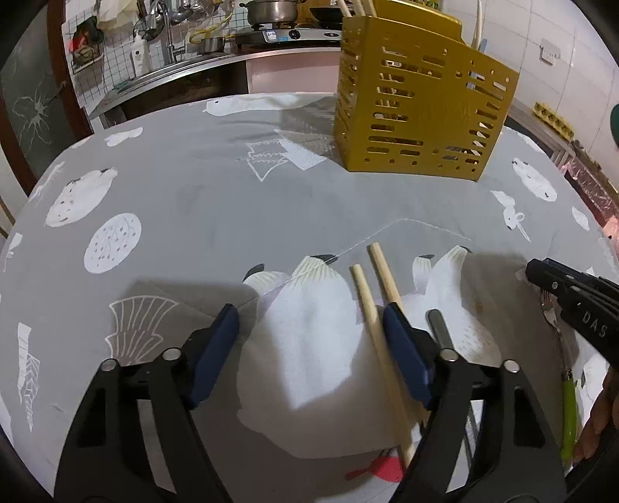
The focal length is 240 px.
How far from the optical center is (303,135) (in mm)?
221

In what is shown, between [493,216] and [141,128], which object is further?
[141,128]

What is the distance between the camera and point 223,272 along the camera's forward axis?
13.0 centimetres

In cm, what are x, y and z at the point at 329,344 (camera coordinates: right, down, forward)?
(0.9, 4.7, 10.9)

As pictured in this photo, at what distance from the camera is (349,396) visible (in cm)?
9.3

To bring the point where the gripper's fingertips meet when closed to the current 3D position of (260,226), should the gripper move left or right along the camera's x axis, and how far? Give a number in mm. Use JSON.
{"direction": "left", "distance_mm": 31}

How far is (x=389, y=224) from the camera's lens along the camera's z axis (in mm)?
156

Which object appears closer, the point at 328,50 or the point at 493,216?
the point at 493,216

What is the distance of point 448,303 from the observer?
120 millimetres

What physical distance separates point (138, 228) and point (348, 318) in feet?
0.52

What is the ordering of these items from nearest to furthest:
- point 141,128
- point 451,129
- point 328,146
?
point 451,129, point 328,146, point 141,128

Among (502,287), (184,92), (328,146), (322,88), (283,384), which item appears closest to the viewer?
(283,384)

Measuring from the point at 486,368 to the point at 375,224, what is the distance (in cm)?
11.3

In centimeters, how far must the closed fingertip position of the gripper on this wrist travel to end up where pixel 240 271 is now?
4.4

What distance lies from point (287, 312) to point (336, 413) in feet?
0.18

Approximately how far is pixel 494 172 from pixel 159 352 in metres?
0.35

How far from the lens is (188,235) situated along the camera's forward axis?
0.474ft

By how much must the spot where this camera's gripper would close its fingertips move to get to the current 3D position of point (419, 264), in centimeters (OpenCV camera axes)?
(6.8, -2.4, 0.5)

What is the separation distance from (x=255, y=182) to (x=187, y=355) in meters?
0.14

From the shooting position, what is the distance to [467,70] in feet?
0.37

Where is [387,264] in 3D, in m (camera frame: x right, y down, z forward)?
(0.046, 0.011, 0.136)

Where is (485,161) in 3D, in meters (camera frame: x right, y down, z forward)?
(0.177, -0.086, 0.182)

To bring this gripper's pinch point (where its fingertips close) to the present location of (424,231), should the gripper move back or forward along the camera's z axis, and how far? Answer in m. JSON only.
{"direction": "forward", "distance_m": 0.022}

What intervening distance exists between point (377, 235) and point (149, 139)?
0.29 meters

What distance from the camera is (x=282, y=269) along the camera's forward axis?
0.437ft

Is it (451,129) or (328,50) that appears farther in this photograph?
(328,50)

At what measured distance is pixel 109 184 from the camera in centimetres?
17.9
